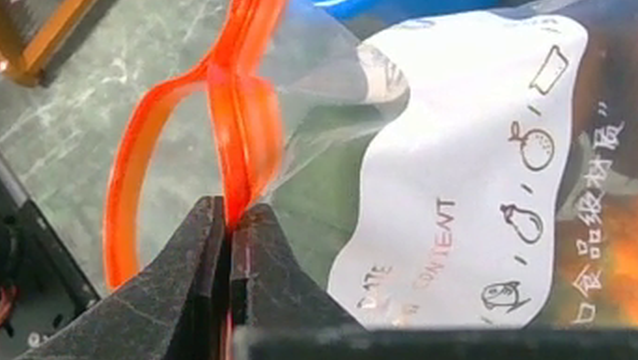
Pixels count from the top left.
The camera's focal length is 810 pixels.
In the real scene, the spot at column 299, row 318 and the spot at column 327, row 166 are separated by 0.047 metres, point to point.
Of the spot at column 327, row 166 and the spot at column 291, row 263, the lower depth value goes to the spot at column 291, row 263.
Out of the spot at column 8, row 295 and the spot at column 299, row 318, closest to the camera is the spot at column 299, row 318.
The range from the camera to the spot at column 323, row 146 is 0.137 metres.
In camera coordinates, the spot at column 332, row 122 has a depth of 0.141 metres.
The distance from the camera to the spot at column 168, row 290 is 0.103 metres.
